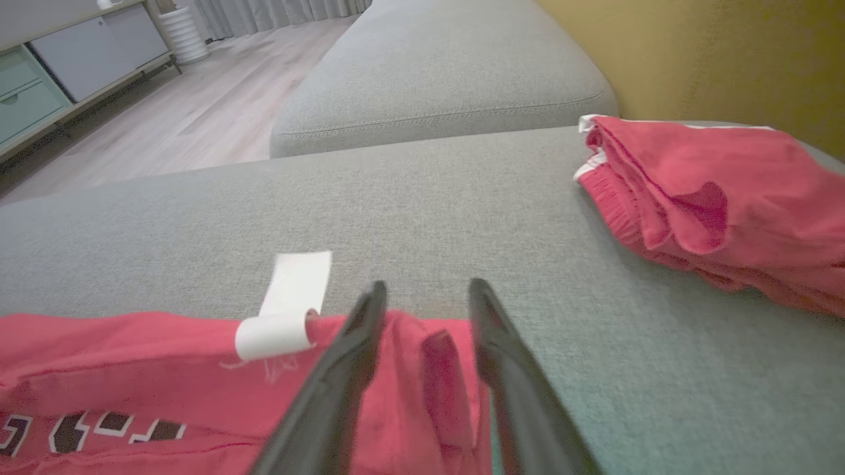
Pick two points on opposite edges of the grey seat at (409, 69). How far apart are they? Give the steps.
Actual size ≈ 49.2 cm
Opposite edges: (303, 81), (582, 50)
Apparent size = √((582 − 303)² + (81 − 50)²) = 281 px
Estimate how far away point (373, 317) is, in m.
0.09
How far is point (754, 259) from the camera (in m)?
0.12
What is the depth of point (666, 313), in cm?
16.0
